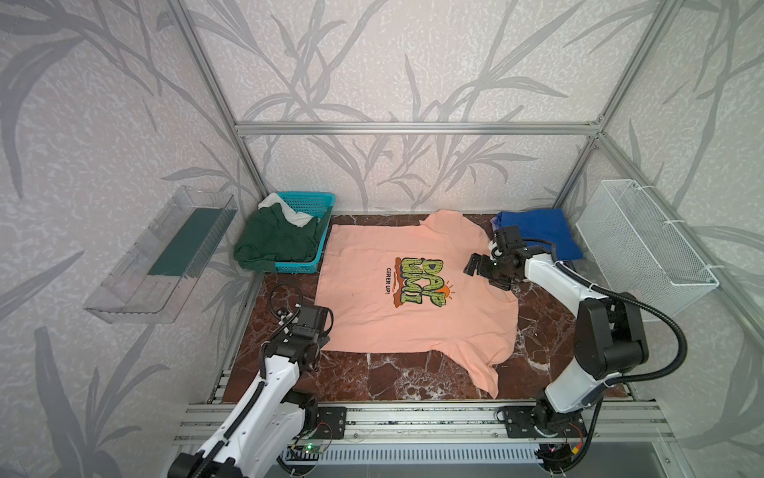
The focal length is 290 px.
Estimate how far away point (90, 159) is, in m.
0.538
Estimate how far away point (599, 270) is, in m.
0.831
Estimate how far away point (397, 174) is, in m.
1.147
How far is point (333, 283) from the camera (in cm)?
102.4
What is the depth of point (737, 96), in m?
0.598
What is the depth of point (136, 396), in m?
0.632
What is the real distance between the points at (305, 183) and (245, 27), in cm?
52.1
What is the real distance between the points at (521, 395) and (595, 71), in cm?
95.4
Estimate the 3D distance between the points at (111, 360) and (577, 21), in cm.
133.4
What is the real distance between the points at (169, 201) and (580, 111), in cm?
122.0
